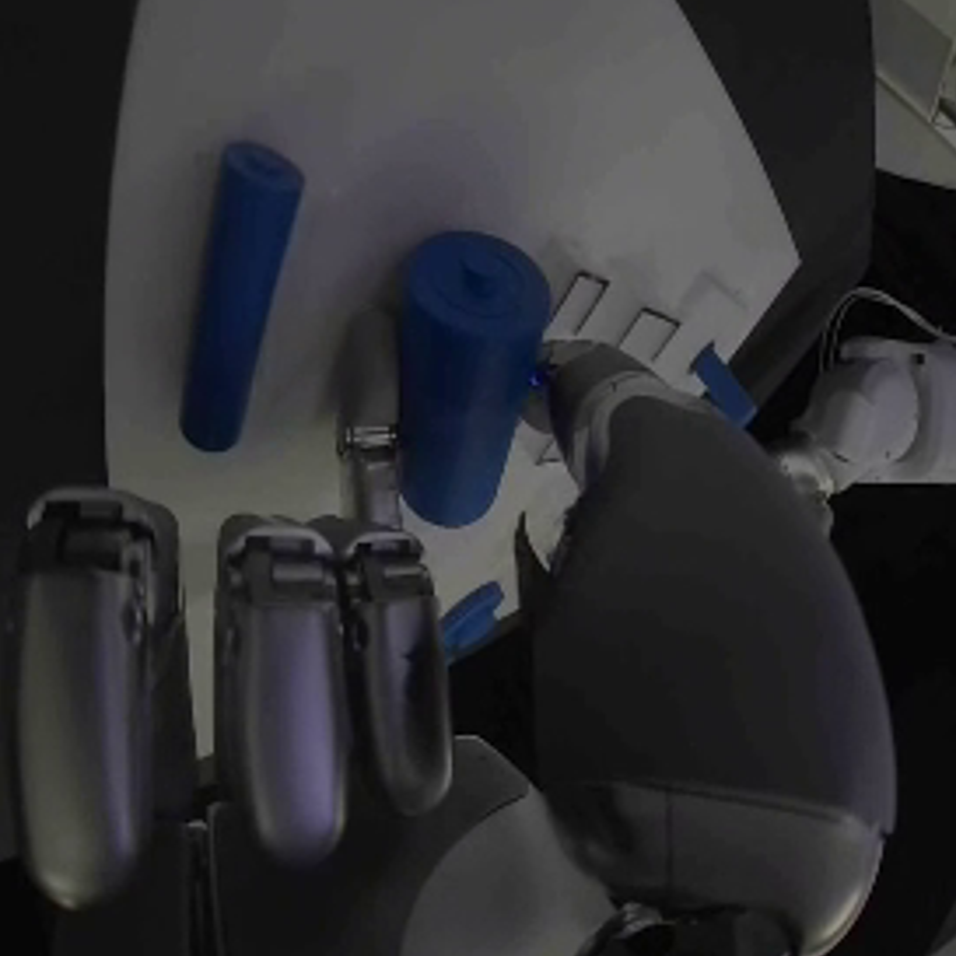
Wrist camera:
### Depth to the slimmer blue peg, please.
7.1 cm

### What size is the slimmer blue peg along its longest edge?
4.8 cm

